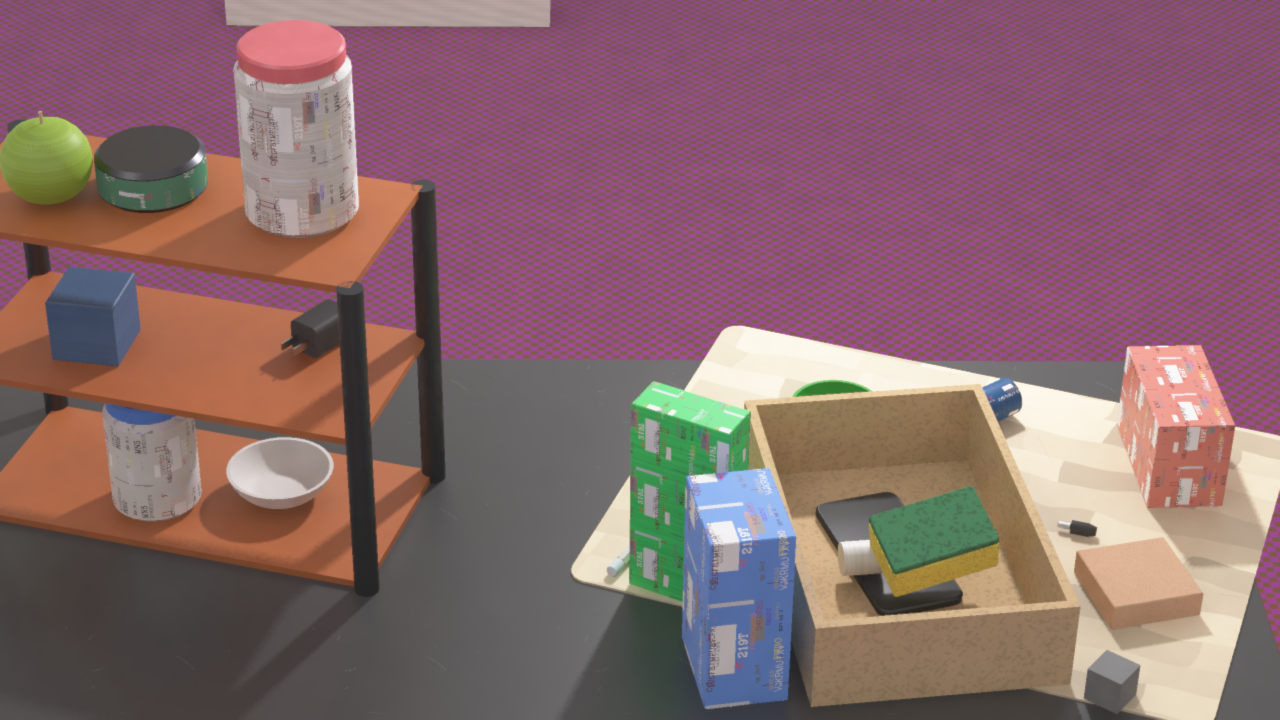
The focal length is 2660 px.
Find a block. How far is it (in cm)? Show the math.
Pixel: (93, 316)
Edge pixels: (46, 311), (139, 320)
Size in pixels = √((139 - 46)² + (320 - 311)²) = 93 px
Actual size ≈ 7.6 cm
Depth = focal length × actual size / size in pixels = 2660 × 7.6 / 93 = 217.4 cm
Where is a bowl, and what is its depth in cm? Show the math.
Pixel: (280, 472)
Edge pixels: (226, 473), (331, 473)
Size in pixels = 331 - 226 = 105 px
Actual size ≈ 8.6 cm
Depth = focal length × actual size / size in pixels = 2660 × 8.6 / 105 = 217.9 cm
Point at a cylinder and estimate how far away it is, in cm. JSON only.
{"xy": [857, 558], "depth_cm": 208.6}
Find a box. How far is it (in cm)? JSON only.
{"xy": [662, 469], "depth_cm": 203.1}
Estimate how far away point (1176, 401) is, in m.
2.188
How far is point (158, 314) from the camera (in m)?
2.172
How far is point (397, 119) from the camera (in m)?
4.518
